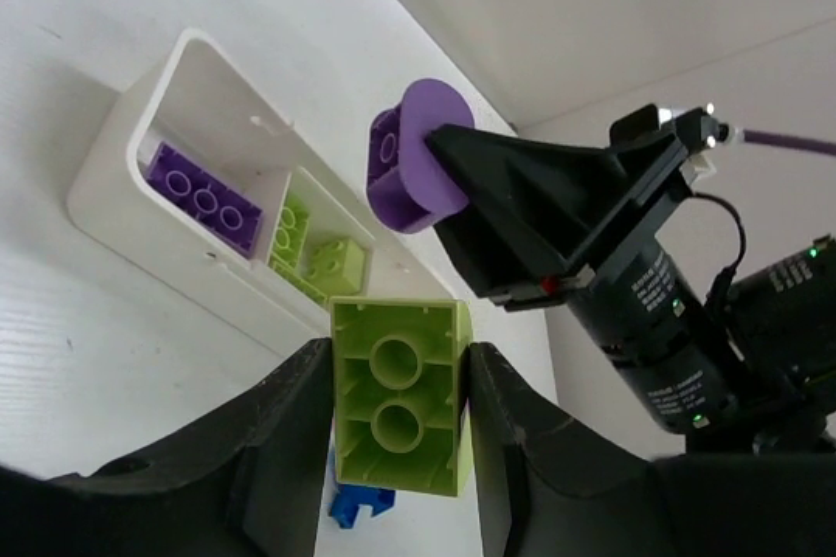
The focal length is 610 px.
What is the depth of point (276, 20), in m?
0.44
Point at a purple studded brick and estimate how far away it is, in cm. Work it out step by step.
Pixel: (411, 193)
Edges: (414, 231), (426, 79)
Span in pixels = √((426 - 414)² + (231 - 79)²) = 152 px
Actual span ≈ 6.6 cm
Distance from the camera = focal length × actual span / span in pixels = 610 × 6.6 / 152 = 26.5 cm
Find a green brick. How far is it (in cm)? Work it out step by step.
Pixel: (402, 438)
Edges: (400, 300), (400, 489)
Span in pixels = 489 - 300 = 189 px
Actual span ≈ 4.5 cm
Distance from the camera = focal length × actual span / span in pixels = 610 × 4.5 / 189 = 14.5 cm
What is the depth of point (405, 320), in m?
0.14
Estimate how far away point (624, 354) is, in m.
0.31
